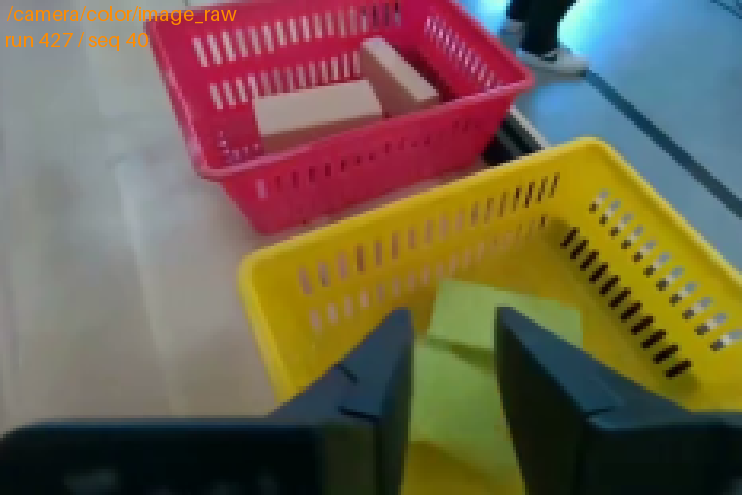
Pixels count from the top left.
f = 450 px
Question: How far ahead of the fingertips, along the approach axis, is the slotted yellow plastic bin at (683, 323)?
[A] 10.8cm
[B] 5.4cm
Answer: B

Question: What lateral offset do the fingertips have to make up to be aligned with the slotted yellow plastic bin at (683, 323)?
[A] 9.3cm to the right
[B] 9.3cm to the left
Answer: A

